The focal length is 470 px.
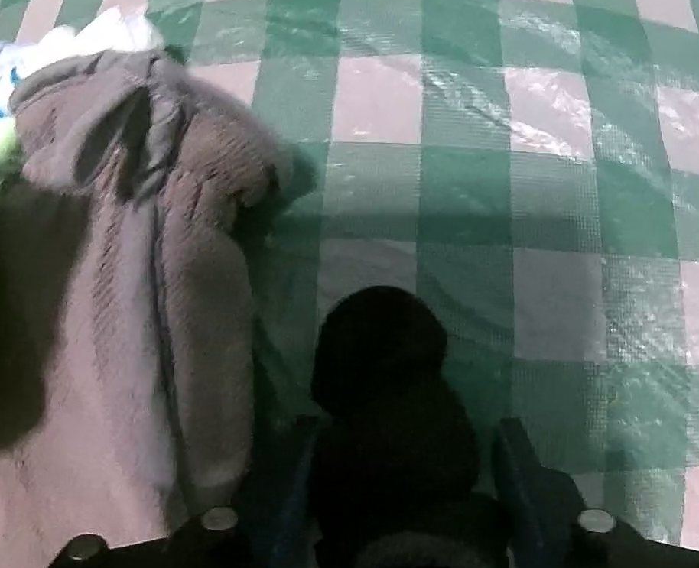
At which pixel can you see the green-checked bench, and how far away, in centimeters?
[658,200], 13.3 centimeters

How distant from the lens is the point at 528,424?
4.87 inches

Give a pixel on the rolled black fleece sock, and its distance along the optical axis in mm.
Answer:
(397, 430), 101 mm

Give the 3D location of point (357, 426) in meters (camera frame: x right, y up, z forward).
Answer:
(0.001, -0.033, 0.106)

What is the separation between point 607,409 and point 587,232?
0.056 metres

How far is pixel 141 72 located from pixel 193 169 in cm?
2.8

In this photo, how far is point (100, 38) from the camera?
0.433 feet

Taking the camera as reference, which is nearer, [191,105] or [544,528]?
[544,528]

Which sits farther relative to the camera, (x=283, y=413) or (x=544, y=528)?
(x=283, y=413)

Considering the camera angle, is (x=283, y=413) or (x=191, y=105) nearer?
(x=191, y=105)

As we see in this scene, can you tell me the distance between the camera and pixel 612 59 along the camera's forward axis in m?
0.143

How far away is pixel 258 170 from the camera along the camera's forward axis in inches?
4.64

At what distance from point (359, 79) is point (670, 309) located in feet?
0.426

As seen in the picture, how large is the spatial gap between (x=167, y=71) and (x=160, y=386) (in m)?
0.070

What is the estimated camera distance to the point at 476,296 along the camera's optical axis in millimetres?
135

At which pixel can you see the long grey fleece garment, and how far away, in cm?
(121, 293), 10.0 cm

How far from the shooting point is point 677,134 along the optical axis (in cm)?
13.5

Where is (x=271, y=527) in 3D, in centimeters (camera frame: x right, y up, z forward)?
(-1.5, -4.3, 7.5)

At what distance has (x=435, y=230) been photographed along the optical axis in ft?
0.464

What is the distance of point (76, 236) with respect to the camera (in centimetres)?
10.1
